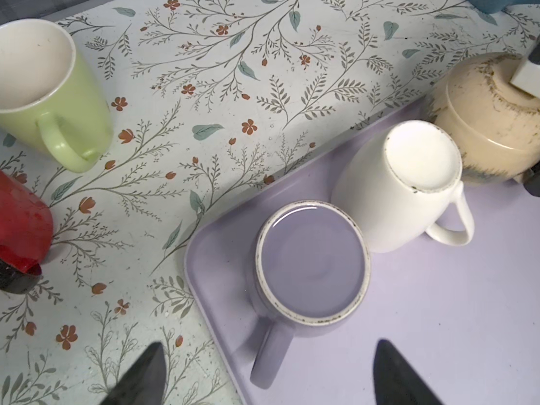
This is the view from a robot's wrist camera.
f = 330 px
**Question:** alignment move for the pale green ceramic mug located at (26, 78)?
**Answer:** 8.2 inches left, then 1.1 inches up

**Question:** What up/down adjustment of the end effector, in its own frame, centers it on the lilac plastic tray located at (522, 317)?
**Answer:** 5.5 inches down

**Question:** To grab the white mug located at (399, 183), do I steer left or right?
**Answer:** Right

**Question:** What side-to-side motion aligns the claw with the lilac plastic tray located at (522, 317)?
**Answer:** 8.6 inches right

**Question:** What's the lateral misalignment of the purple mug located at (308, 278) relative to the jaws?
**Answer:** 1.1 inches right

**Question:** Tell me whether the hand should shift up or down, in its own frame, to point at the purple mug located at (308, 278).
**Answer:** Down

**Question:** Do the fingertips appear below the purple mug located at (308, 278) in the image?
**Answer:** Yes

